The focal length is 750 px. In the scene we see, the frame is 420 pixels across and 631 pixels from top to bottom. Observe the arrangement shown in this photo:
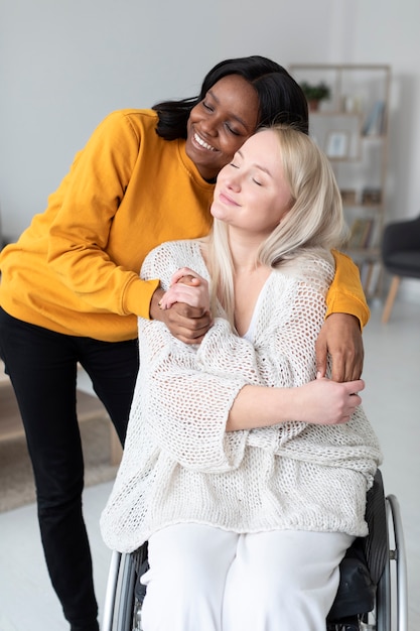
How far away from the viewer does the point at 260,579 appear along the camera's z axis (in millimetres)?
1016

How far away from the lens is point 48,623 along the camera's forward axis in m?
1.80

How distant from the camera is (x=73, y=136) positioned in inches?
171

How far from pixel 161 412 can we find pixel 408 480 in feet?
5.20

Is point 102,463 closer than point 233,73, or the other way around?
point 233,73

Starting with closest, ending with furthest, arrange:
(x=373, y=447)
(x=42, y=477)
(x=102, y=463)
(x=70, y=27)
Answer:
(x=373, y=447) → (x=42, y=477) → (x=102, y=463) → (x=70, y=27)

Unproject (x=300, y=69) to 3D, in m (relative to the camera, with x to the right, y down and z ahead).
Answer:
(0.66, -1.79, 5.46)

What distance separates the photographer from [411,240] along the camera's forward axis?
4.72 metres

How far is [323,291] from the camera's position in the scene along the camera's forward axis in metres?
1.27

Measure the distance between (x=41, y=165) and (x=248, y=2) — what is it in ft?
6.36

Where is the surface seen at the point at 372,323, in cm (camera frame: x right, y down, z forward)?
(103, 5, 477)

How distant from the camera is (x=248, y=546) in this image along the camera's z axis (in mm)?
1087

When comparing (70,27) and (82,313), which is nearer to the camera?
(82,313)

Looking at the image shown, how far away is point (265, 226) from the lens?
131 centimetres

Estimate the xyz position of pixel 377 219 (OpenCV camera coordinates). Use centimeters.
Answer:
(119, -69, 536)

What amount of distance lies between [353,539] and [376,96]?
4948 millimetres

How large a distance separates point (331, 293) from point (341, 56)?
4988 millimetres

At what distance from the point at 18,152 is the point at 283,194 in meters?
3.18

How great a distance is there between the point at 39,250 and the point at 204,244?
34 cm

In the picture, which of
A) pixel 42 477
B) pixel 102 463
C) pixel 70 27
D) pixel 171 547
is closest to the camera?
pixel 171 547

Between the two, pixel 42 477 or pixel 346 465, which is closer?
pixel 346 465

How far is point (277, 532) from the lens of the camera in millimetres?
1083

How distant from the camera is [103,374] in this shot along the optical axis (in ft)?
4.99
